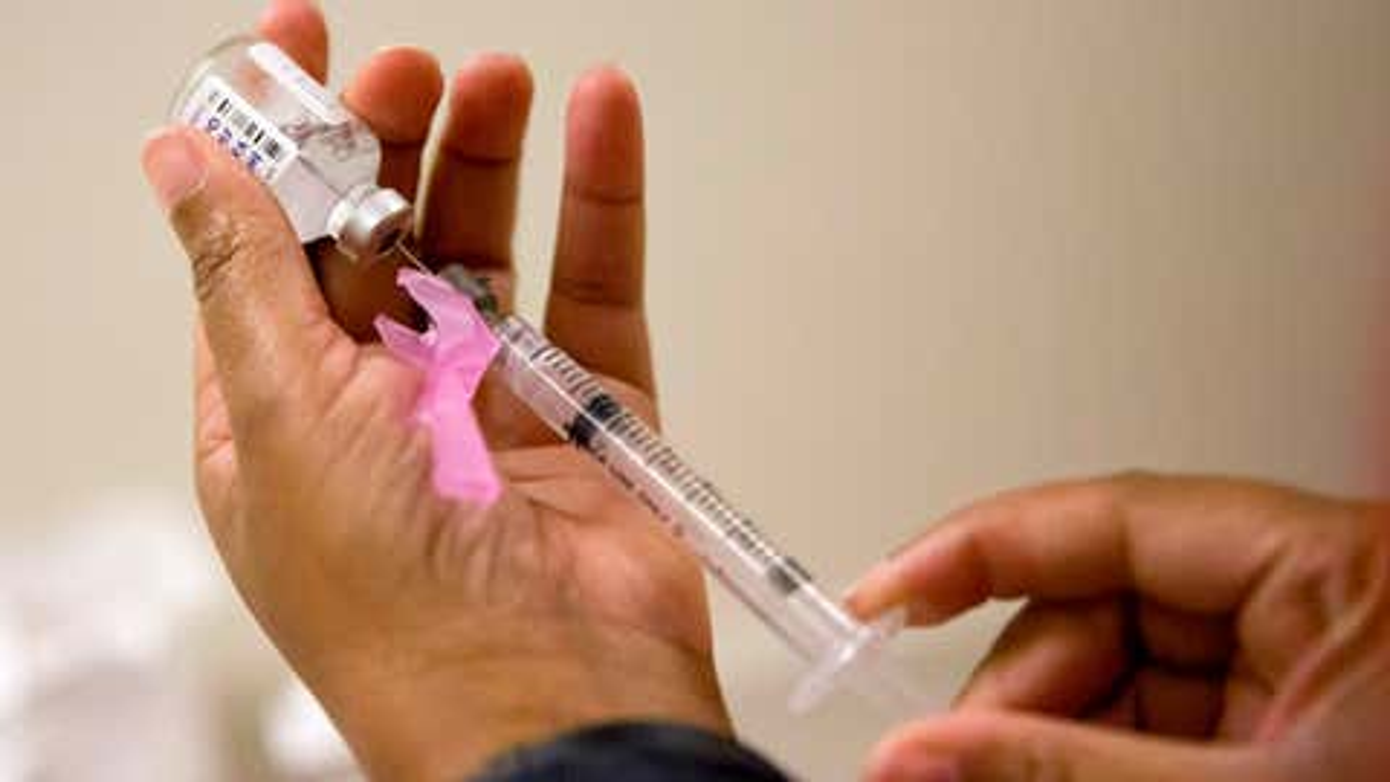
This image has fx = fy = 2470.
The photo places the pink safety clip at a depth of 39.9 centimetres.
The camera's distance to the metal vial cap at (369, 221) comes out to 39.8 centimetres.
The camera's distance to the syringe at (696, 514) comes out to 38.1 centimetres.
